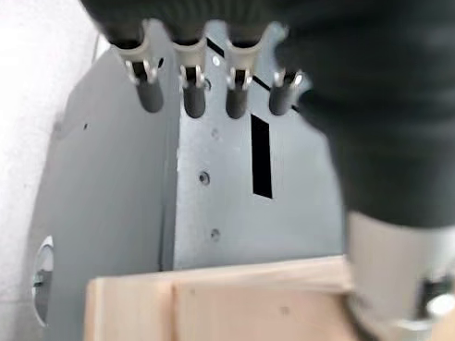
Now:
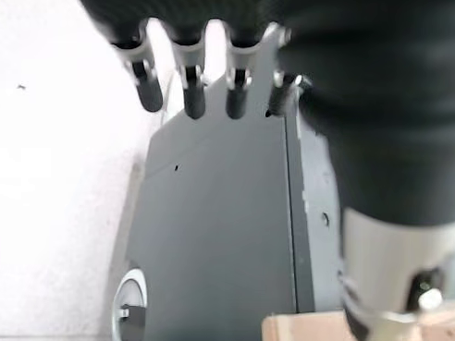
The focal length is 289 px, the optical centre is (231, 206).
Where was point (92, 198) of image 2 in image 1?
[4, 159]
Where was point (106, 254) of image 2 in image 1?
[24, 219]
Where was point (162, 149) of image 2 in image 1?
[77, 105]
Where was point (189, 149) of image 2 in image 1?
[97, 104]
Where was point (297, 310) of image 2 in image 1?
[159, 270]
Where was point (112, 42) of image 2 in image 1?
on the gripper
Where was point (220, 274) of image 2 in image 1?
[109, 236]
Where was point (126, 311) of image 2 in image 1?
[40, 277]
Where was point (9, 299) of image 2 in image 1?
out of view
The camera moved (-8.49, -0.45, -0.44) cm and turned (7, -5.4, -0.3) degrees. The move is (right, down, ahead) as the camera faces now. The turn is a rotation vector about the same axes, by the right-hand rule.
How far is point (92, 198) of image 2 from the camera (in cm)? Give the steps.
Match in image 1: (4, 159)
Lens distortion: small
Without the rotation = (4, 159) rotated by (-7, 5.4, 0.3) degrees = (48, 196)
Parallax in x = 48 − 92 = -44 px
Pixels from centre = 48 − 231 = -183 px
Depth = (focal length × move right − pixels from centre × move ahead) ÷ parallax = (289 × (-8.49) − (-183) × (-0.44)) ÷ (-44) = (-2453.61 − 80.52) ÷ (-44) = -2534.13 ÷ (-44) = 57.6 cm
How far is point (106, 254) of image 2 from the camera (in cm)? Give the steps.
Match in image 1: (24, 219)
Lens distortion: small
Without the rotation = (24, 219) rotated by (-7, 5.4, 0.3) degrees = (60, 252)
Parallax in x = 60 − 106 = -46 px
Pixels from centre = 60 − 231 = -171 px
Depth = (focal length × move right − pixels from centre × move ahead) ÷ parallax = (289 × (-8.49) − (-171) × (-0.44)) ÷ (-46) = (-2453.61 − 75.24) ÷ (-46) = -2528.85 ÷ (-46) = 55.0 cm
